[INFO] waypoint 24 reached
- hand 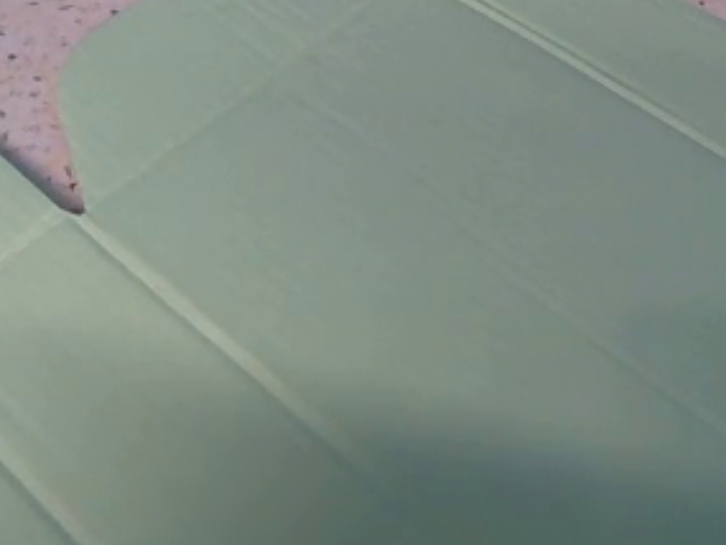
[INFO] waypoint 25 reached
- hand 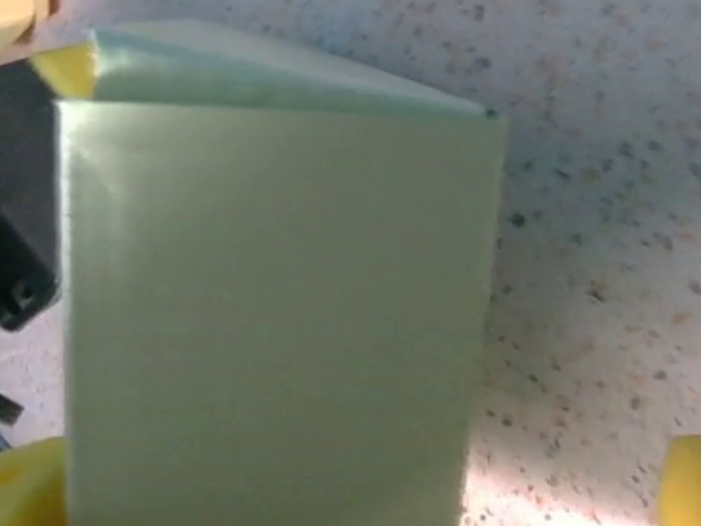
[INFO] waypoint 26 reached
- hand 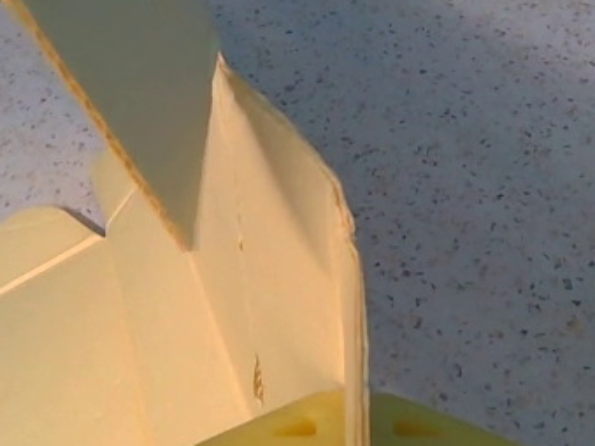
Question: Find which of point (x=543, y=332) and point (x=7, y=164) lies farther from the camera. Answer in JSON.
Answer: {"value": "point (x=7, y=164)"}

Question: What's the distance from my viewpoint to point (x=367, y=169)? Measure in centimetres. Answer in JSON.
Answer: {"value_cm": 29.0}

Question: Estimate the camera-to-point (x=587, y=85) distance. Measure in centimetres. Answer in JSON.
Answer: {"value_cm": 29.2}

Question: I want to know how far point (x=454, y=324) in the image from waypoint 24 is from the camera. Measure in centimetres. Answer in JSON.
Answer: {"value_cm": 19.4}

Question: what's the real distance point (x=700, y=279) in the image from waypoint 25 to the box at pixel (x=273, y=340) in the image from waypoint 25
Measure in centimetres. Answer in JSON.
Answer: {"value_cm": 9.7}

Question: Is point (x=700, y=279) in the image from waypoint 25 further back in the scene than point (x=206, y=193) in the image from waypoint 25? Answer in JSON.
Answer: {"value": true}

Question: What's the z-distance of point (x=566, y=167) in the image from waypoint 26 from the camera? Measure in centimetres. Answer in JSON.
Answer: {"value_cm": 27.2}

